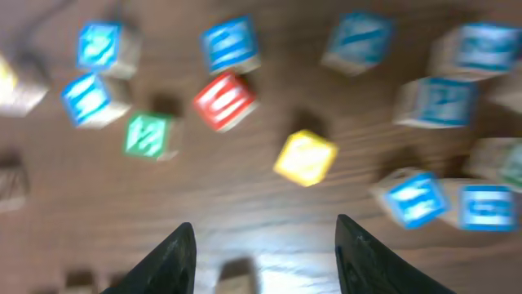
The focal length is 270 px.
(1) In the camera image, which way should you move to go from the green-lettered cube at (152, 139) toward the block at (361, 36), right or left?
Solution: right
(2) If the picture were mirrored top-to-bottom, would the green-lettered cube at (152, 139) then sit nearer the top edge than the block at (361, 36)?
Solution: yes
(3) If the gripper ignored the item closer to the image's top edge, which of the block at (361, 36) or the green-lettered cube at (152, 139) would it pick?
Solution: the green-lettered cube
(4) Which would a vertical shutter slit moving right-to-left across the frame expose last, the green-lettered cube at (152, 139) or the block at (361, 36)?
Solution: the green-lettered cube
